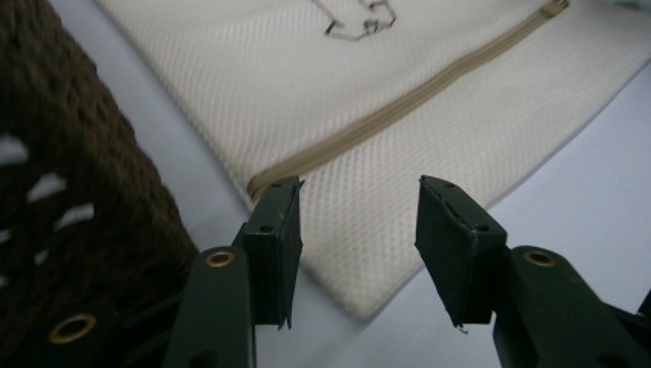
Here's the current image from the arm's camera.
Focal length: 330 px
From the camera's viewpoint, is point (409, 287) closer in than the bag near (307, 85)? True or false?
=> true
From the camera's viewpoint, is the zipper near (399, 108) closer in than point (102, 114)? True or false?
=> false
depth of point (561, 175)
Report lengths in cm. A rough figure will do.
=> 17 cm
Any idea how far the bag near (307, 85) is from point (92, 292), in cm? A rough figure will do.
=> 15 cm
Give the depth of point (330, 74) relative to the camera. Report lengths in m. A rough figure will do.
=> 0.20 m
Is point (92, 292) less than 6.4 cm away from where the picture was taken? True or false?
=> false
